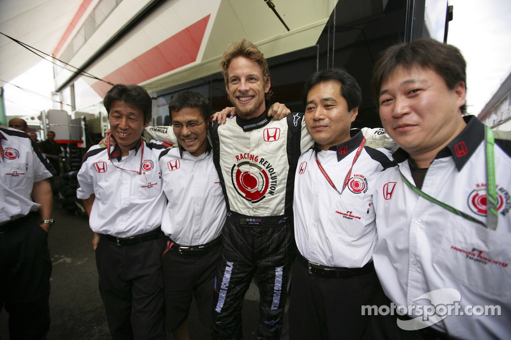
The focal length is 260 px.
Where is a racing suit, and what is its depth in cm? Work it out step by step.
Location: (257, 212)
Endpoints: (240, 337), (267, 105)
Size in the image = sqrt((267 - 240)^2 + (337 - 105)^2) = 234 px
Real size ≈ 101.6 cm
Depth = focal length * real size / size in the image = 260 * 101.6 / 234 = 112.9 cm
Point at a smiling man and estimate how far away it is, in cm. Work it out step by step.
Location: (333, 215)
Endpoints: (331, 338), (337, 68)
Size in the image = sqrt((337 - 331)^2 + (338 - 68)^2) = 270 px
Real size ≈ 99.4 cm
Depth = focal length * real size / size in the image = 260 * 99.4 / 270 = 95.7 cm
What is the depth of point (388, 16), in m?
1.231
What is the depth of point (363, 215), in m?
0.895
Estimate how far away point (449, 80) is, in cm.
70.6
